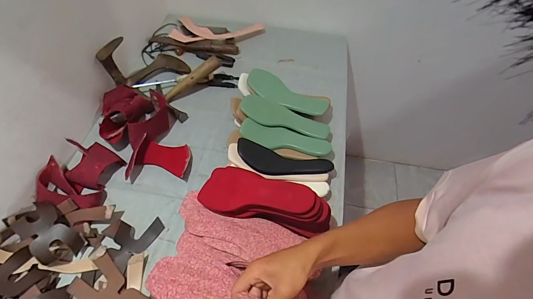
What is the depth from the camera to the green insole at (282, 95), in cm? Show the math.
Opposite edges: (248, 74), (325, 112)
Physical size across the view ≈ 23.0 cm
Apparent size = √((325 - 248)² + (112 - 74)²) = 86 px
Focal length ≈ 300 px
Distance = focal length × physical size / apparent size = 300 × 23.0 / 86 = 80.2 cm
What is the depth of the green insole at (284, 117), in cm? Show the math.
Opposite edges: (240, 103), (328, 137)
Physical size across the view ≈ 24.4 cm
Apparent size = √((328 - 240)² + (137 - 103)²) = 94 px
Distance = focal length × physical size / apparent size = 300 × 24.4 / 94 = 77.9 cm
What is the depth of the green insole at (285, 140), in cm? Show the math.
Opposite edges: (239, 128), (330, 152)
Physical size across the view ≈ 23.7 cm
Apparent size = √((330 - 239)² + (152 - 128)²) = 94 px
Distance = focal length × physical size / apparent size = 300 × 23.7 / 94 = 75.6 cm
